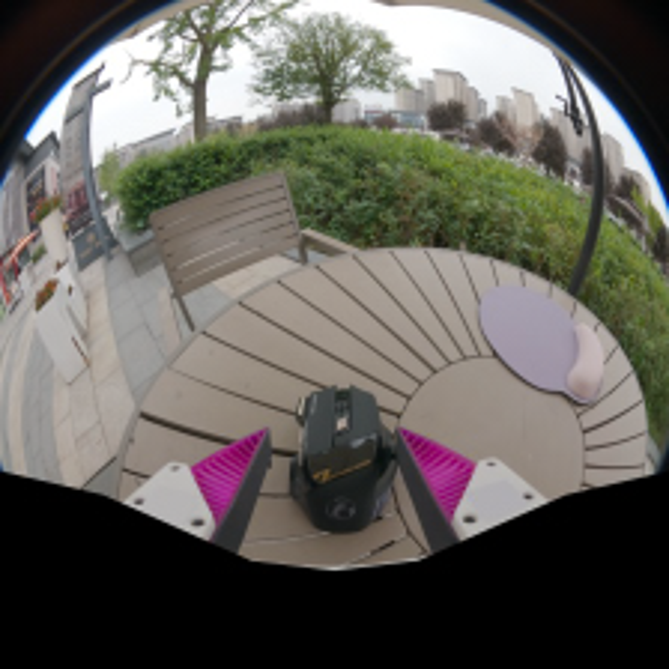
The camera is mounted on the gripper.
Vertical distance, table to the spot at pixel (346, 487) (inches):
2.2
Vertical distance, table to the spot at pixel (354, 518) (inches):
1.1
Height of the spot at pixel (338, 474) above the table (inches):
2.5
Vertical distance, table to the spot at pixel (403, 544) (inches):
0.0
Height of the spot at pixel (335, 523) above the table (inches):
0.9
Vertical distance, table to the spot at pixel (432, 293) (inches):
0.0
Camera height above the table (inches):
8.6
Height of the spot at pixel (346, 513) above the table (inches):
1.4
